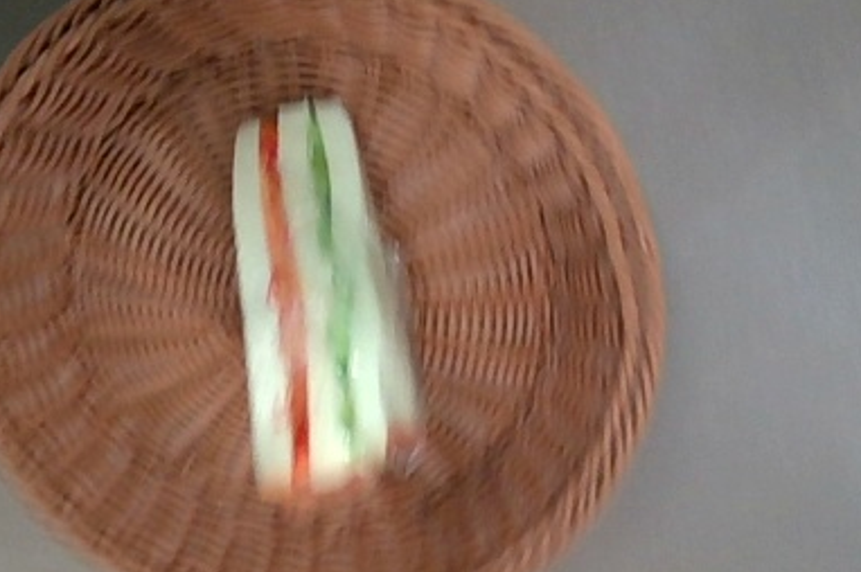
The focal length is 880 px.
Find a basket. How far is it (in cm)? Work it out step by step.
Pixel: (52, 203)
Opposite edges: (17, 49), (585, 522)
Size in the image = √((585 − 17)² + (522 − 49)²) = 739 px
Actual size ≈ 29.0 cm
Distance from the camera = focal length × actual size / size in the image = 880 × 29.0 / 739 = 34.5 cm
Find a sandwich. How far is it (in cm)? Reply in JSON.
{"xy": [316, 307], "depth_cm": 32.0}
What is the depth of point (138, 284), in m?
0.389
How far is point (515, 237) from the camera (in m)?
0.371
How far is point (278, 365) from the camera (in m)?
0.324
